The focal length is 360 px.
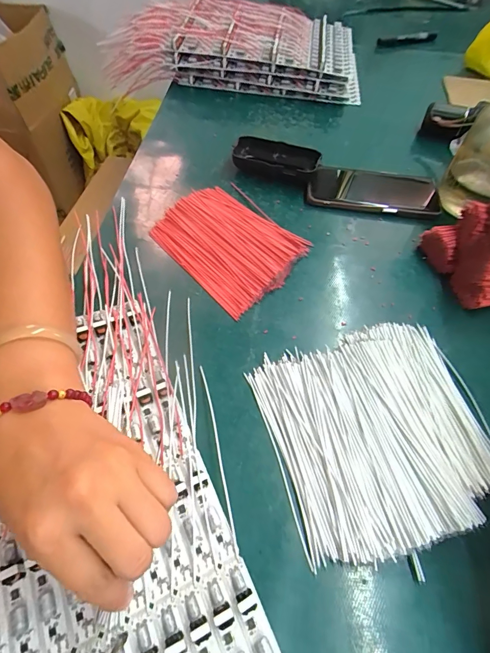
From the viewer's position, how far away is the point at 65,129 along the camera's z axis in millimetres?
1203

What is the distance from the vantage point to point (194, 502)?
250 millimetres

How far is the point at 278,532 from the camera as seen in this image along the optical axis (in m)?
0.245

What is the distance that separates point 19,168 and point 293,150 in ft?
1.010

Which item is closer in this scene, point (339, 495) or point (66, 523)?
point (66, 523)

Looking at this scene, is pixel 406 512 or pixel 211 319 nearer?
pixel 406 512

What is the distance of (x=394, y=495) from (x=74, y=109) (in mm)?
1466

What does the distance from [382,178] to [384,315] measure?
0.670ft

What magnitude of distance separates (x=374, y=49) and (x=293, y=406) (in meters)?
0.738

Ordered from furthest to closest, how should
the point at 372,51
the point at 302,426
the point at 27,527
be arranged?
the point at 372,51 → the point at 302,426 → the point at 27,527

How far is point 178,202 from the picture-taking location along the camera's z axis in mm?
400

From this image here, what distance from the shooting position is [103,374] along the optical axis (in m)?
0.296

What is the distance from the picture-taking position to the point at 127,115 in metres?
1.251

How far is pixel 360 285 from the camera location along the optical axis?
374mm

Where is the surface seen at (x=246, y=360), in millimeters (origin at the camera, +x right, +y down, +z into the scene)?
(1, 30, 315)

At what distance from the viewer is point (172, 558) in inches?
9.09

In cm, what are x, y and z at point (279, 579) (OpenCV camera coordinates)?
(2.3, 16.3, 23.1)

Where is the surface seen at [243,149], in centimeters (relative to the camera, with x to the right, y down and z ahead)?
(-0.2, -23.1, 46.7)

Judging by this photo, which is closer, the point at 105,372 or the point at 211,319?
the point at 105,372

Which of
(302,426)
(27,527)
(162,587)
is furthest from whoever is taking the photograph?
(302,426)

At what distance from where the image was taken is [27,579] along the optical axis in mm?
219

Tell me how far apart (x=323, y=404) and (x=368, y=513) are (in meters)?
0.079

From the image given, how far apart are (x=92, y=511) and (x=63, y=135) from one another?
4.523 ft
